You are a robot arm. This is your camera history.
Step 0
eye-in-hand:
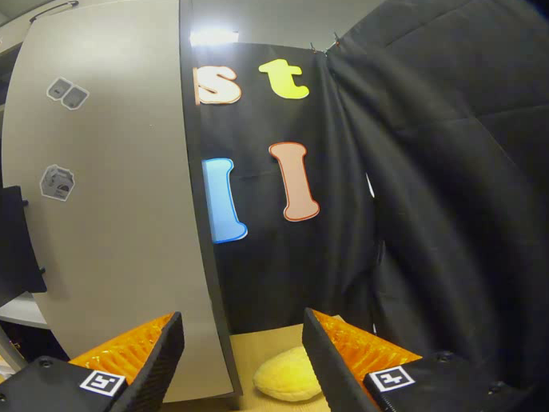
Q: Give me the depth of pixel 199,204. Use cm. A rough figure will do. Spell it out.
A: thirty centimetres
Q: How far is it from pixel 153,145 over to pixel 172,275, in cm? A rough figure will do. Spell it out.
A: eighteen centimetres
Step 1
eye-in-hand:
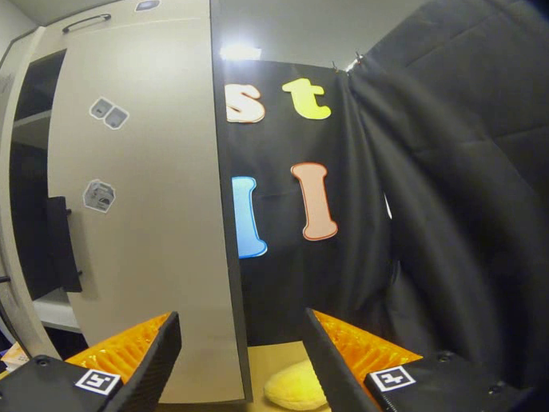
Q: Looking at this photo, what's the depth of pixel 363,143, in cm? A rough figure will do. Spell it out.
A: one hundred five centimetres
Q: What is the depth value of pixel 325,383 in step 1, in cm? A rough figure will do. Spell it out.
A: nine centimetres
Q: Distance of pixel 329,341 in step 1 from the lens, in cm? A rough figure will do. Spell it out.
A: eleven centimetres
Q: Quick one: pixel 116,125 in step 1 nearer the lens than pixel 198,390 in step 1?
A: yes
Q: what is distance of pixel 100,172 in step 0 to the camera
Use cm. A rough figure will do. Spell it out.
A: twenty-four centimetres
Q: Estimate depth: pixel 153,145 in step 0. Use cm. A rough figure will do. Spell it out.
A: twenty-seven centimetres
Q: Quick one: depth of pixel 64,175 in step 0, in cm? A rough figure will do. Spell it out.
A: twenty-two centimetres
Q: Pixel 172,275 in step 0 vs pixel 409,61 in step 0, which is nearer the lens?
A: pixel 172,275 in step 0
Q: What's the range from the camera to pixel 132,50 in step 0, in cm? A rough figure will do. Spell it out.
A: twenty-four centimetres
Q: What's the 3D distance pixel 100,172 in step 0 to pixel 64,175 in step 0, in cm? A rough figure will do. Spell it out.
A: five centimetres
